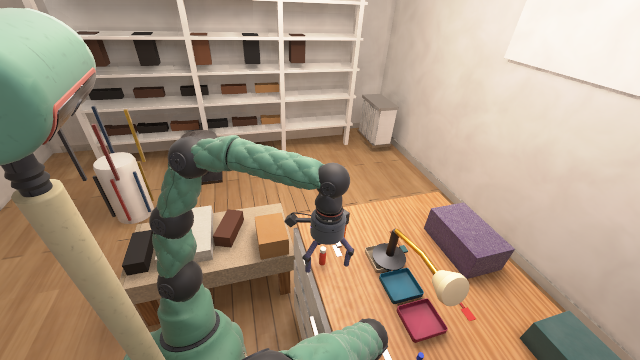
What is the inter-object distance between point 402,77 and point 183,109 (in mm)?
2763

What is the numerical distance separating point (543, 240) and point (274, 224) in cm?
206.0

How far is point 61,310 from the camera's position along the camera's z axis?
73.85 inches

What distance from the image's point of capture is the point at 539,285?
2225mm

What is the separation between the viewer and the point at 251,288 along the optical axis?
6.818ft

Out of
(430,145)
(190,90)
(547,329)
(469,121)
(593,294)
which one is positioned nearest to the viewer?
(547,329)

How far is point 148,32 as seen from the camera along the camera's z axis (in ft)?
8.88

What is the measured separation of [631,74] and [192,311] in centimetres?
242.4

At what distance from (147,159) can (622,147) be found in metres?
4.28

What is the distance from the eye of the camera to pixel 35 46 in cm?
27.8

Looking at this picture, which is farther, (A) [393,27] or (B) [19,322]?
(A) [393,27]

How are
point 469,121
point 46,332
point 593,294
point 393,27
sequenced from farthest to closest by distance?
1. point 393,27
2. point 469,121
3. point 593,294
4. point 46,332

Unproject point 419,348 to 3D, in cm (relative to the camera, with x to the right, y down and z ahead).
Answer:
(34.7, 58.7, 97.9)

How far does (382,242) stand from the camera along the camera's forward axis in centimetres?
137.5

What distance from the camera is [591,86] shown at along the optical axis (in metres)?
1.76

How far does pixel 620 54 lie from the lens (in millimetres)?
1595

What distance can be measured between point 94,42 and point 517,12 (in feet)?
11.72

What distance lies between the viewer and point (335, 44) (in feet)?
11.18

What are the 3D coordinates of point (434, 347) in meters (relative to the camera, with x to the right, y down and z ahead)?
(0.401, 0.587, 0.984)

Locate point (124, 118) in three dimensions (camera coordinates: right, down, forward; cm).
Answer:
(-222.7, -70.1, 319.8)

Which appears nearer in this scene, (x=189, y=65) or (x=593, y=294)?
(x=593, y=294)

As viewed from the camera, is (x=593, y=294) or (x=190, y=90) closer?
(x=593, y=294)

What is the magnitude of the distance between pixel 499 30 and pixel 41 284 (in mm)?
4005
